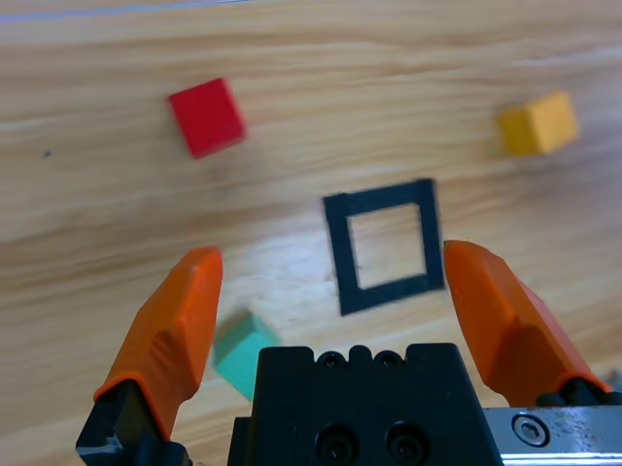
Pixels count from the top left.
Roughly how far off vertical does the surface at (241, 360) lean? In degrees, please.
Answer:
87
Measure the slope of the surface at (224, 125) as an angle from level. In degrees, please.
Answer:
0
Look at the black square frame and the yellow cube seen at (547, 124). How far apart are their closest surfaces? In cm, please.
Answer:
7
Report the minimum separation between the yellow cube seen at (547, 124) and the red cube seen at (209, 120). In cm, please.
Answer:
22
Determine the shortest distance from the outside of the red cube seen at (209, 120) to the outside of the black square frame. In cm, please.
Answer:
8
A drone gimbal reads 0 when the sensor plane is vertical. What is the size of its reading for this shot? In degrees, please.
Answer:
76
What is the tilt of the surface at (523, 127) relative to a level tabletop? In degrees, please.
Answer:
87
